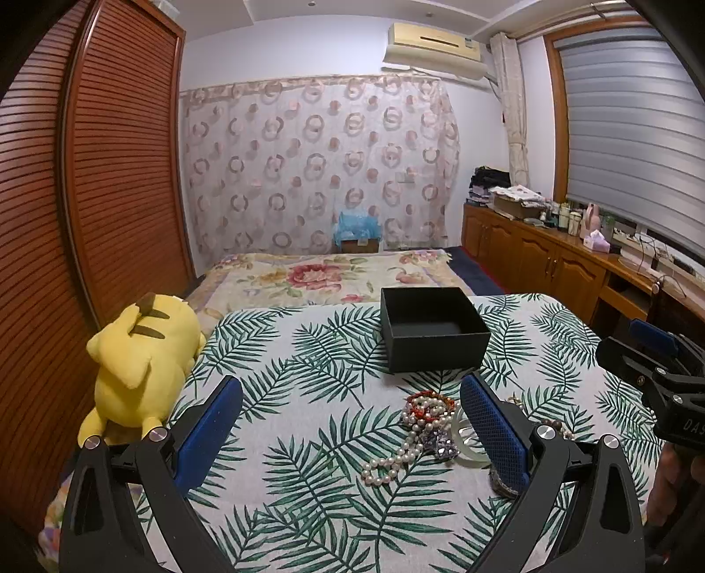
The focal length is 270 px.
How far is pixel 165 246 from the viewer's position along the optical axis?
976 millimetres

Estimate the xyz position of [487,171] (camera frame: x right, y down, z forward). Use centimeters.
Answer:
(113.9, -108.2, 188.6)

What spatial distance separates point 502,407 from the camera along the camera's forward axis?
0.259ft

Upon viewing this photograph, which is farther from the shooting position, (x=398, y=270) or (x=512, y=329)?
(x=398, y=270)

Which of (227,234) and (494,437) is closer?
(494,437)

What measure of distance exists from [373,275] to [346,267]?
0.165 m

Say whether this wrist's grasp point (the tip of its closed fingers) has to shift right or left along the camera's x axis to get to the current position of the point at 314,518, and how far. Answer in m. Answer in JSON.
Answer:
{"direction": "left", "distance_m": 0.031}

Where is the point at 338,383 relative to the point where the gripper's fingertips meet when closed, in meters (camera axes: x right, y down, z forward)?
(-0.016, 0.065, 0.184)

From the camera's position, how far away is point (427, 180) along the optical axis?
80.93 inches

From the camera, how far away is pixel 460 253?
154.4 cm

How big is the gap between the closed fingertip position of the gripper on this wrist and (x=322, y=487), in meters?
0.147

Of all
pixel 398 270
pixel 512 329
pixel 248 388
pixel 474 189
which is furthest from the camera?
pixel 474 189

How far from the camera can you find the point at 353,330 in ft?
1.348

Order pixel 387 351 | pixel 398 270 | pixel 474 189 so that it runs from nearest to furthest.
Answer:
pixel 387 351 < pixel 398 270 < pixel 474 189

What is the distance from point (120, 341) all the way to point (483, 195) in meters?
2.413

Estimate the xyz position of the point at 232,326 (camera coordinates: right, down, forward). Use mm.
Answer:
(-200, 44, 422)

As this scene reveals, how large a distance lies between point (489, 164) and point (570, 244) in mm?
1290

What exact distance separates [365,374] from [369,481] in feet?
0.479

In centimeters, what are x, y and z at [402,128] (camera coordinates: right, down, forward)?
(40.3, -138.5, 184.9)

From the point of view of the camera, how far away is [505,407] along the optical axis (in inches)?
3.10

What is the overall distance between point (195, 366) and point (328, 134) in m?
2.047

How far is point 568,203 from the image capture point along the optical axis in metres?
1.447

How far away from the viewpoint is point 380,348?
371 millimetres

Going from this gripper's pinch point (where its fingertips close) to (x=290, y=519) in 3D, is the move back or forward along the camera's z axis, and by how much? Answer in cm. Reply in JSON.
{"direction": "forward", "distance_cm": 3.5}

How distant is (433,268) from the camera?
1401mm

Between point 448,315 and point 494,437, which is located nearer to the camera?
point 494,437

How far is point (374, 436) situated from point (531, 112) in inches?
99.34
